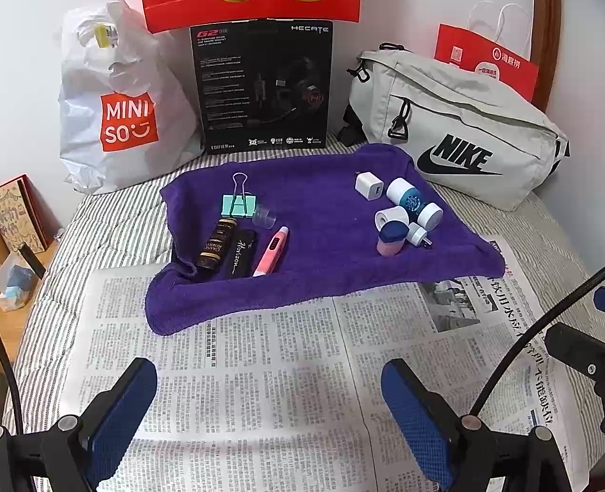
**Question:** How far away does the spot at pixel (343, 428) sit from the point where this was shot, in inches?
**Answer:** It's 7.5in away.

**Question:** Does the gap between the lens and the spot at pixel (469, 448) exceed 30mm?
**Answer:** Yes

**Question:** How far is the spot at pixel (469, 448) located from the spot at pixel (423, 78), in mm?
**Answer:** Best guess: 464mm.

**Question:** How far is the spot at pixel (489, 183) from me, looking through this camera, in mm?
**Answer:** Its depth is about 400mm.

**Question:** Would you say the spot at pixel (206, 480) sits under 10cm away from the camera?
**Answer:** No

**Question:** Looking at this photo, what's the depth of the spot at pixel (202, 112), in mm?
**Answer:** Its depth is about 421mm.

